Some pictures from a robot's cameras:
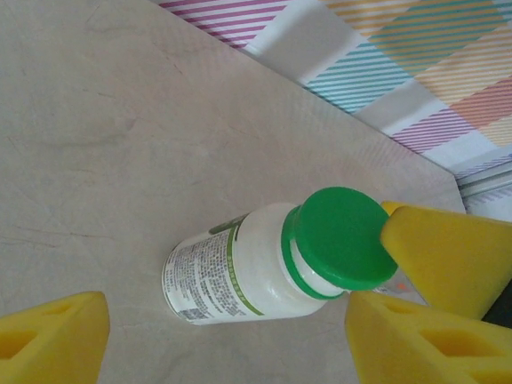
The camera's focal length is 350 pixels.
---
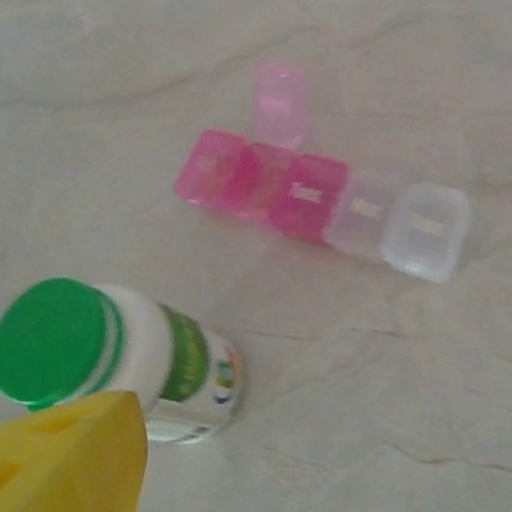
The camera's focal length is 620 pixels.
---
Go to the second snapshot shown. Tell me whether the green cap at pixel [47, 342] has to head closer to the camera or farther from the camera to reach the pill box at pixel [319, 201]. Farther.
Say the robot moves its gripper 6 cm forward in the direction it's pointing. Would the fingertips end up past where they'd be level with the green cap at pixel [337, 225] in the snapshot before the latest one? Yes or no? Yes.
